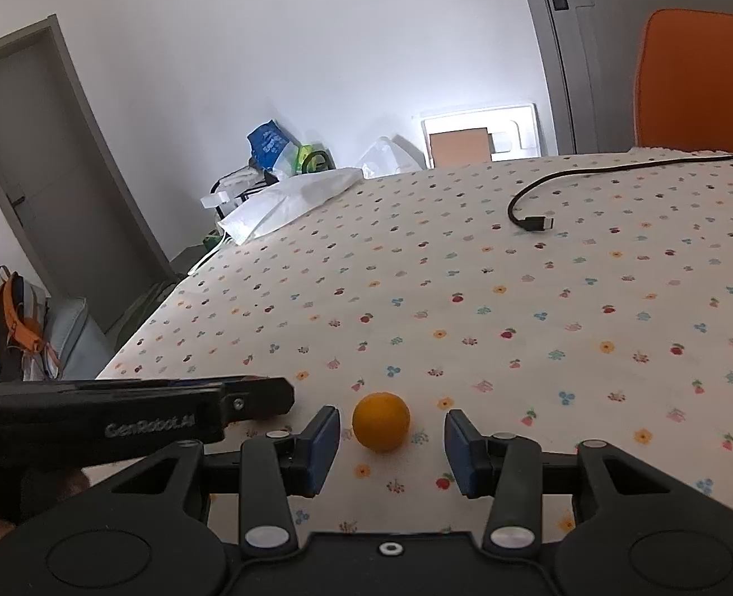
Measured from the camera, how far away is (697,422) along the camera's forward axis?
0.124 meters

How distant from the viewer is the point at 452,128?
1.550 metres

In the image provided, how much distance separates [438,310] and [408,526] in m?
0.130

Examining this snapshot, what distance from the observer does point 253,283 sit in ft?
1.159

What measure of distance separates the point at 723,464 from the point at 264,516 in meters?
0.160

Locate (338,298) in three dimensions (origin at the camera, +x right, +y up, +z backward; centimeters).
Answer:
(-1.9, 0.0, -28.7)

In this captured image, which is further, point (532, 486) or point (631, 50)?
point (631, 50)

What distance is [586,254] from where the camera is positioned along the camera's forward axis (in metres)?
0.237

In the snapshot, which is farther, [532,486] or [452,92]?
[452,92]

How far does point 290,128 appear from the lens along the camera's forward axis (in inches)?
72.54

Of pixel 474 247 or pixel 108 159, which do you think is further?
pixel 108 159

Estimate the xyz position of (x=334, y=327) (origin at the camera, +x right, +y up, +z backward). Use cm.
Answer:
(-2.0, -1.8, -25.9)

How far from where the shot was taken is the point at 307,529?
0.152m

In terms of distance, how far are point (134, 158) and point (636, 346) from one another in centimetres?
281.3

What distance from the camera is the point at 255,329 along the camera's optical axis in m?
0.290

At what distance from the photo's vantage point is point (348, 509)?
154 millimetres

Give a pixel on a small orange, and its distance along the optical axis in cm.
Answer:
(381, 421), 16.4 cm

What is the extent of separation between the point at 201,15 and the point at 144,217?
1368 mm
